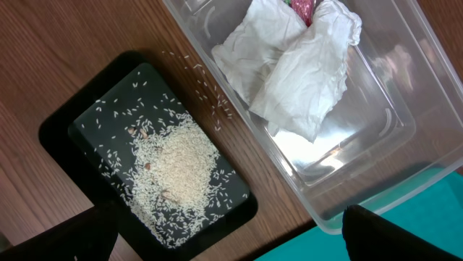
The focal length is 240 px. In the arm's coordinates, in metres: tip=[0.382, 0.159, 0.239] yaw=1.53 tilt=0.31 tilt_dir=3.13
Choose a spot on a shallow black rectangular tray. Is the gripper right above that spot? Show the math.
Shallow black rectangular tray: pixel (68, 142)
Spot straight below the gripper: (233, 130)
Offset right in the picture ≈ -0.242 m
Offset up in the picture ≈ -0.021 m
Picture right, in the arm's axes = (cos(yaw), sin(yaw)) = (cos(1.53), sin(1.53)) = (0.041, 0.999)
Picture up, in the arm's axes = (-sin(yaw), cos(yaw)) = (-0.999, 0.041)
Move = offset right · picture right + offset up · picture up = -0.242 · (0.041, 0.999) + (-0.021) · (-0.999, 0.041) = (0.011, -0.243) m
New position = tip + move = (0.382, 0.159) + (0.011, -0.243) = (0.393, -0.084) m
Distance to move = √(0.011² + (-0.243)²) = 0.243 m
Lined up (within 0.02 m)? 0.243 ≥ 0.02, so no
